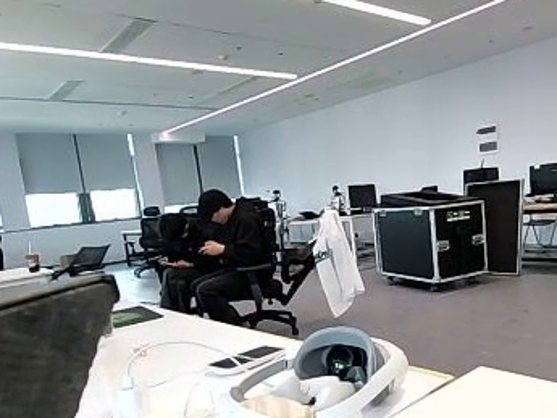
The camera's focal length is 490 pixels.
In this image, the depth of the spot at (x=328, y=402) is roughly 647 millimeters.
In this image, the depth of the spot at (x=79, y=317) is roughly 80 millimeters.
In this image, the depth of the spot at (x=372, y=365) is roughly 683 millimeters.
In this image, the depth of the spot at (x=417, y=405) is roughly 680 millimeters.
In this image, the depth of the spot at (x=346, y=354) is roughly 784 millimeters.
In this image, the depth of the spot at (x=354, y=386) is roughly 735 millimeters.
